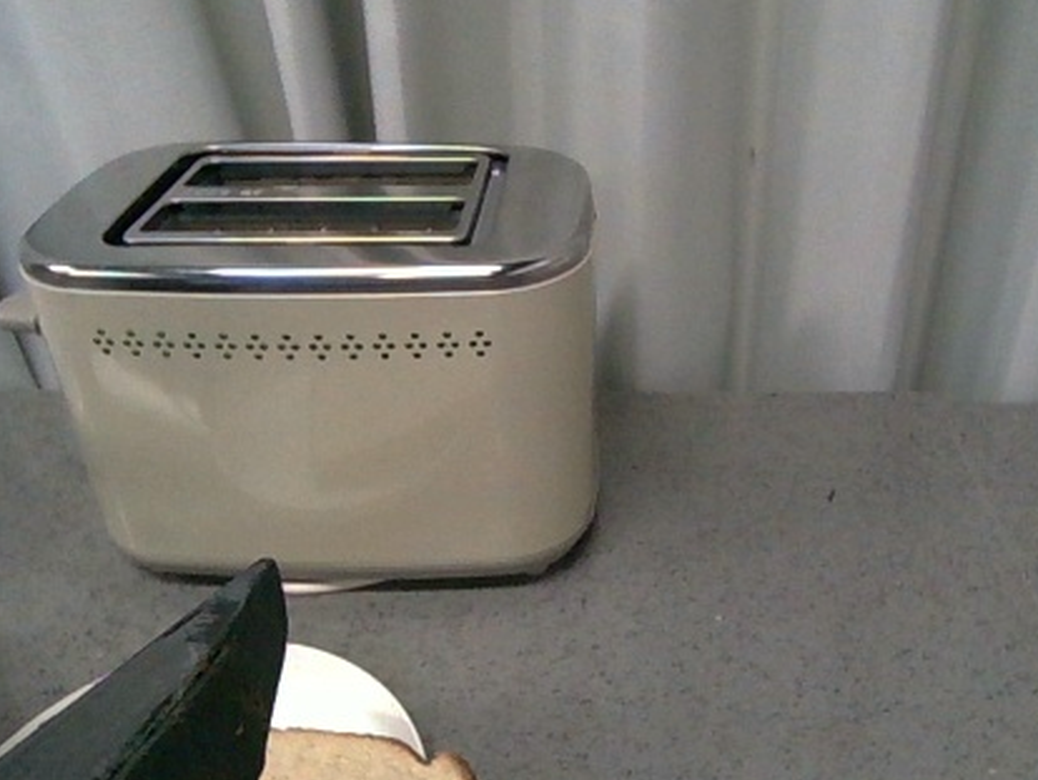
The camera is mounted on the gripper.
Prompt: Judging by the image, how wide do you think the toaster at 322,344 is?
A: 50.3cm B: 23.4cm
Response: B: 23.4cm

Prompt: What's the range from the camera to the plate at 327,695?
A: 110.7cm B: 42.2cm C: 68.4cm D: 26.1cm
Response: B: 42.2cm

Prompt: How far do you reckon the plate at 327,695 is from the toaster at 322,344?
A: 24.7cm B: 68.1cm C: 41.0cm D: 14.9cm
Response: D: 14.9cm

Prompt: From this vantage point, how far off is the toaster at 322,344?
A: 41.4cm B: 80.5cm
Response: A: 41.4cm

